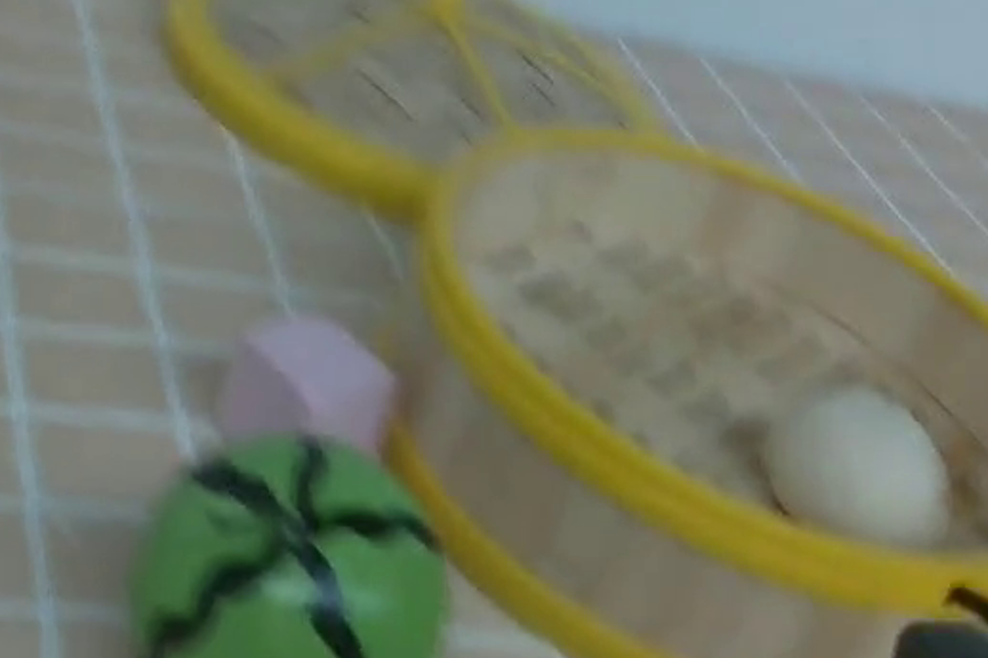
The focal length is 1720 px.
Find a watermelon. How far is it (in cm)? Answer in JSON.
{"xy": [287, 590], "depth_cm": 36.9}
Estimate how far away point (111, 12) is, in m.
0.716
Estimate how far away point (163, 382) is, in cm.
51.8
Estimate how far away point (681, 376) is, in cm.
55.6
